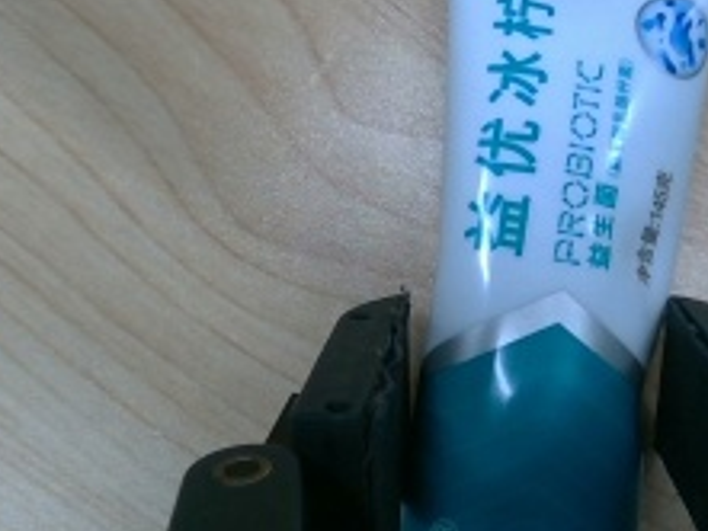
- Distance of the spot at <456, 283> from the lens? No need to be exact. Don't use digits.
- three inches
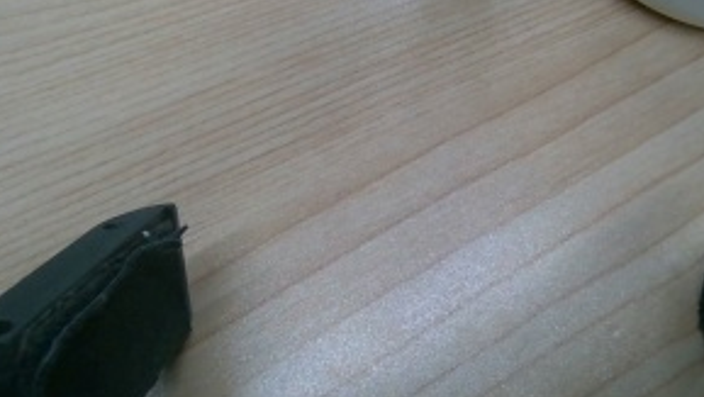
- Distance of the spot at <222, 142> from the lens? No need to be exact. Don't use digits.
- five inches
